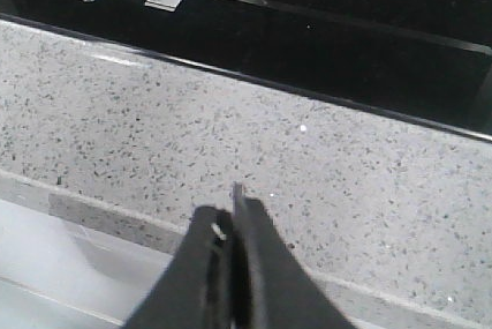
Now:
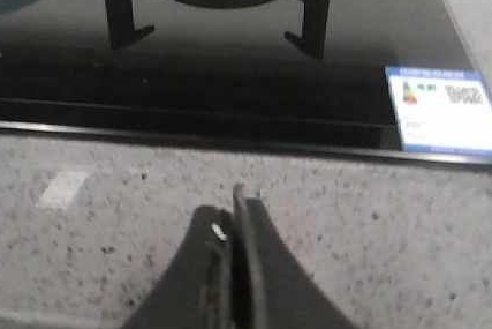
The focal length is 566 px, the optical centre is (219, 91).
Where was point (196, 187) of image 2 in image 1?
[345, 147]
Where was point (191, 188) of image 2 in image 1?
[342, 148]
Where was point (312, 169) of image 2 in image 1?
[451, 144]
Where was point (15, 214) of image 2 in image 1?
[202, 149]
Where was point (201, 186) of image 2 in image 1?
[349, 147]
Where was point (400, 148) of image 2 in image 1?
out of view
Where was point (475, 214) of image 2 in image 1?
out of view
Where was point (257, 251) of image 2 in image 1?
on the gripper
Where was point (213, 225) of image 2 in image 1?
on the gripper
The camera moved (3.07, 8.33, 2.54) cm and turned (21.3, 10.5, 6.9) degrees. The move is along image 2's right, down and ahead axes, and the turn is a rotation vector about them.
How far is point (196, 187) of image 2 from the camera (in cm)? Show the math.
Match in image 1: (345, 147)
Lens distortion: small
Without the rotation = (345, 147) rotated by (-21.3, -10.5, -6.9) degrees = (266, 363)
Shift in y = 363 - 187 = 176 px
Pixels from centre = 363 - 91 = 272 px
Depth = (focal length × move down - pixels from centre × move ahead) / shift = (566 × 8.33 - 272 × 2.54) / 176 = (4714.78 - 690.88) / 176 = 4023.9 / 176 = 22.9 cm
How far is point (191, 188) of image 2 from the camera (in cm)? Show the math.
Match in image 1: (342, 148)
Lens distortion: small
Without the rotation = (342, 148) rotated by (-21.3, -10.5, -6.9) degrees = (263, 364)
Shift in y = 364 - 188 = 176 px
Pixels from centre = 364 - 91 = 273 px
Depth = (focal length × move down - pixels from centre × move ahead) / shift = (566 × 8.33 - 273 × 2.54) / 176 = (4714.78 - 693.42) / 176 = 4021.36 / 176 = 22.8 cm
